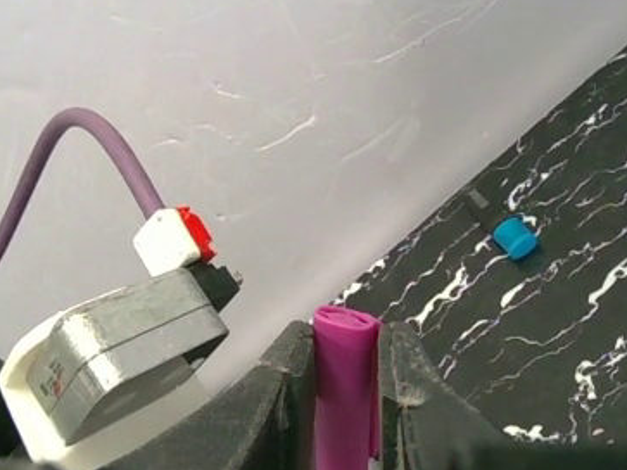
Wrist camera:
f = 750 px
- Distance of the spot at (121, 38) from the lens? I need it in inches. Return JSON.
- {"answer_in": 23.4}
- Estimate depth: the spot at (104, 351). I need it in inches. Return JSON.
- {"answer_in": 7.3}
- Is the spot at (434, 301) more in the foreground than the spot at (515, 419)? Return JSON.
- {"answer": false}
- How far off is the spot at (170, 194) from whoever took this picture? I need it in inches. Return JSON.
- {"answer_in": 25.9}
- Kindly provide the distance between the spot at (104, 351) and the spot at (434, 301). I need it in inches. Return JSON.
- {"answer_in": 18.6}
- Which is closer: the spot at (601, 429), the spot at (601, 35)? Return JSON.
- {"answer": "spot at (601, 429)"}
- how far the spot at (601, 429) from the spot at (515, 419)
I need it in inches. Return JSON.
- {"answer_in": 2.5}
